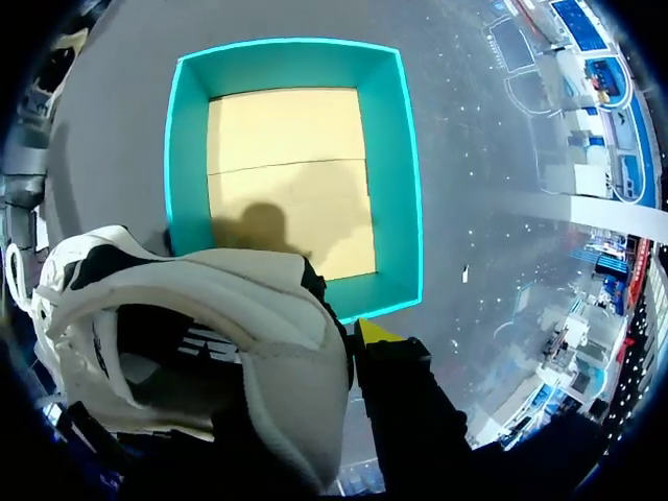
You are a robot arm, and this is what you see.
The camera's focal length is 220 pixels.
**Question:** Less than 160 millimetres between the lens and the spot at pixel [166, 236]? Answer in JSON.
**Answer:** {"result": false}

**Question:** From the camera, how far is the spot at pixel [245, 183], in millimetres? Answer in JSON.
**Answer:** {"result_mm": 331}

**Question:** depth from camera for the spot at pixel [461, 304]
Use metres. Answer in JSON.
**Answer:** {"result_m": 0.510}

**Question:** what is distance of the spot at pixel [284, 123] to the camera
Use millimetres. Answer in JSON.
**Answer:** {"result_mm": 329}

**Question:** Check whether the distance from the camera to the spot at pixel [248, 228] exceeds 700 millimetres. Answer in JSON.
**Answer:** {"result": false}

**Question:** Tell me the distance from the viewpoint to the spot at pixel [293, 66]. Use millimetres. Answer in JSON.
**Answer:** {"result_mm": 249}

